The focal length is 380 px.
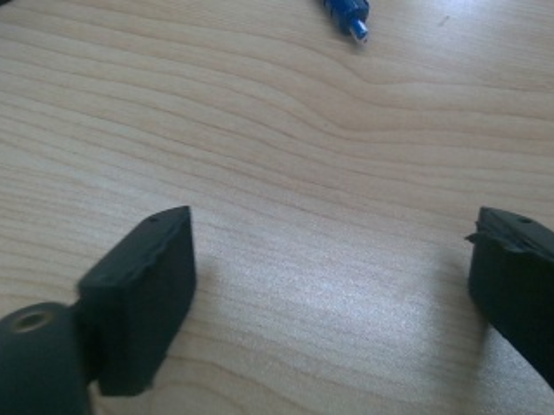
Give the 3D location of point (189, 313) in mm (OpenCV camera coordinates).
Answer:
(-23, 29, 103)

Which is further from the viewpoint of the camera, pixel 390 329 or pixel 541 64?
pixel 541 64

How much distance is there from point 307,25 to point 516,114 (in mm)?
90

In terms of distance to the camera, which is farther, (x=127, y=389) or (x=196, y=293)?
(x=196, y=293)

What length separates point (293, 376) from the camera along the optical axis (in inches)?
3.69

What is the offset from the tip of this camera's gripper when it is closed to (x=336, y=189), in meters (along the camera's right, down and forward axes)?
(0.003, -0.012, 0.007)

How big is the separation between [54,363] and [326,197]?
0.272 ft

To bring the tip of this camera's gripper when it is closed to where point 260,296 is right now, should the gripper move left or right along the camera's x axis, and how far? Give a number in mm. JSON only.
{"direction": "left", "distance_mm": 20}

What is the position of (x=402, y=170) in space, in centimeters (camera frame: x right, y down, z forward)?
(4.1, -1.2, 12.1)

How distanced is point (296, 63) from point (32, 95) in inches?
3.94

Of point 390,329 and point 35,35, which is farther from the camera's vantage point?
point 35,35

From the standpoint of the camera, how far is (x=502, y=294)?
0.246ft

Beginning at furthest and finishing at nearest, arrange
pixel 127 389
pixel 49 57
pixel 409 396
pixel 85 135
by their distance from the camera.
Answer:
1. pixel 49 57
2. pixel 85 135
3. pixel 409 396
4. pixel 127 389

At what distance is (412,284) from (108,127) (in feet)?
0.374

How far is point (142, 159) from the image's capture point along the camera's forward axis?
128 mm

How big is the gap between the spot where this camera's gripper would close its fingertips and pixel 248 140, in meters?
0.043

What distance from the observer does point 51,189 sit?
4.87 inches

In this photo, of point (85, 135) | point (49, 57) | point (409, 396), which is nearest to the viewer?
point (409, 396)

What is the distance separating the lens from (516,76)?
138 mm

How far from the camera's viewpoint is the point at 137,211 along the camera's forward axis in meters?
0.118

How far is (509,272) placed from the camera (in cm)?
7.2

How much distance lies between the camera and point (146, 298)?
6.8cm

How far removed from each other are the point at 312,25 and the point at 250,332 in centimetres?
12.7

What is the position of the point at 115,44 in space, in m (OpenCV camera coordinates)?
(-0.066, -0.067, 0.157)

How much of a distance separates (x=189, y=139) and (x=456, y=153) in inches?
3.57

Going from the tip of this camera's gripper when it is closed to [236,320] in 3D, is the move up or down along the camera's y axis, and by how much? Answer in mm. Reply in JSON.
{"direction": "down", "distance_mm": 24}

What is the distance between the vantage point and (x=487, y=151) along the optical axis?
4.83 inches
